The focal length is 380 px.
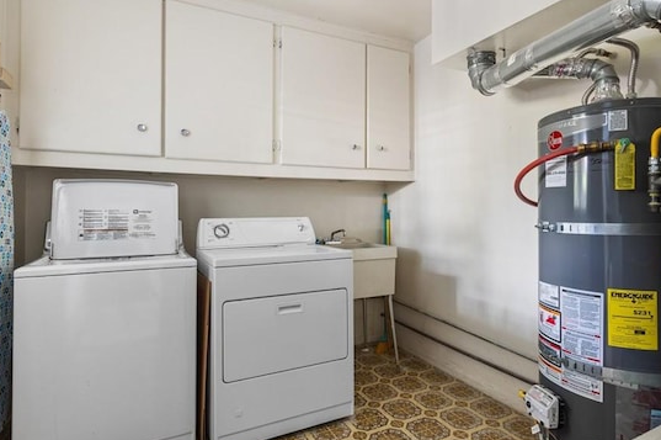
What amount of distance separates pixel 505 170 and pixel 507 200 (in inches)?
6.9

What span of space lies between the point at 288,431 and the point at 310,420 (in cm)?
12

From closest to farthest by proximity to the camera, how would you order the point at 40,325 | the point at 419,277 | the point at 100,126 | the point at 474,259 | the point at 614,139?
the point at 614,139, the point at 40,325, the point at 100,126, the point at 474,259, the point at 419,277

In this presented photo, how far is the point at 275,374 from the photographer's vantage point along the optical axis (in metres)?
1.92

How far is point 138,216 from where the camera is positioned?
77.3 inches

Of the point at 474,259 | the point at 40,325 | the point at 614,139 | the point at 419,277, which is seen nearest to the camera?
the point at 614,139

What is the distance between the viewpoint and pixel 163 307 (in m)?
1.78

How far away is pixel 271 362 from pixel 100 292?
0.83 metres

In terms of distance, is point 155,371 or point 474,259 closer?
point 155,371

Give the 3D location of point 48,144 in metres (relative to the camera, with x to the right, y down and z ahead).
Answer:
(-1.40, -0.38, 1.91)

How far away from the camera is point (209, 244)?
2.18 meters

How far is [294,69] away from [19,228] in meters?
1.86

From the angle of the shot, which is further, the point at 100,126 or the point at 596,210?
the point at 100,126

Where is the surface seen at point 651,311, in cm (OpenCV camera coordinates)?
(103, 29, 123)

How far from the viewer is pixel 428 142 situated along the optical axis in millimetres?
2822

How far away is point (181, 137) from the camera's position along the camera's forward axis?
218cm

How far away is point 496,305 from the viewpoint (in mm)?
2283

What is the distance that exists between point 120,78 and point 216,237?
988mm

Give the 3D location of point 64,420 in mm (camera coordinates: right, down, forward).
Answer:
(-1095, 824, 1632)

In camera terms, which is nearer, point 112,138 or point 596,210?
point 596,210

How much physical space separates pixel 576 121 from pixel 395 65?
175cm

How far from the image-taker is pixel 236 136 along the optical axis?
2320 millimetres

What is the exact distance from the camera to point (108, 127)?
201 cm
